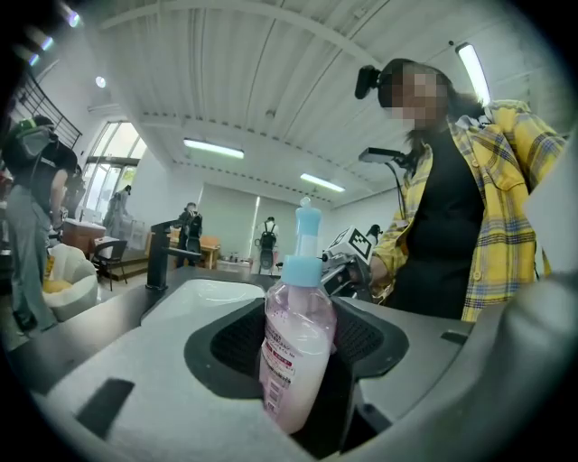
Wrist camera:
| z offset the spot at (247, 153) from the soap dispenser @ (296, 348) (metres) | 2.76 |
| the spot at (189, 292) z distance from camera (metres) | 0.37 |
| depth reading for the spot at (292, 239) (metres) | 4.66 |
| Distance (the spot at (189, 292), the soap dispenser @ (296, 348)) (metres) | 0.48 |
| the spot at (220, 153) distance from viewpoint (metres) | 2.84 |
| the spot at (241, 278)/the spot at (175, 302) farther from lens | spot at (241, 278) |
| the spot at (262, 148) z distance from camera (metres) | 2.61 |
